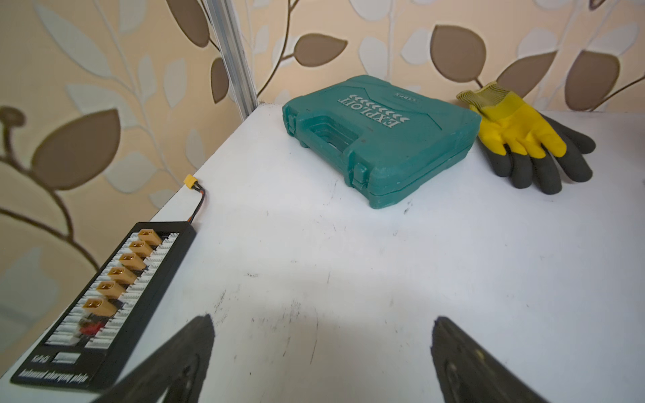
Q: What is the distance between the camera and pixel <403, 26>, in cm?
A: Roughly 39.0 centimeters
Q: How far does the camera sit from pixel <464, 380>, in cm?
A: Roughly 7.5 centimeters
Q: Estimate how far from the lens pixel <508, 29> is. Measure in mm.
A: Roughly 362 millimeters
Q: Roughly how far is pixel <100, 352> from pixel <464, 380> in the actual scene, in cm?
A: Roughly 23.9 centimeters
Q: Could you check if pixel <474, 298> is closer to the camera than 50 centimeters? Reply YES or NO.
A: YES
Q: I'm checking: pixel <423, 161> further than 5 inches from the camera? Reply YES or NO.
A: YES
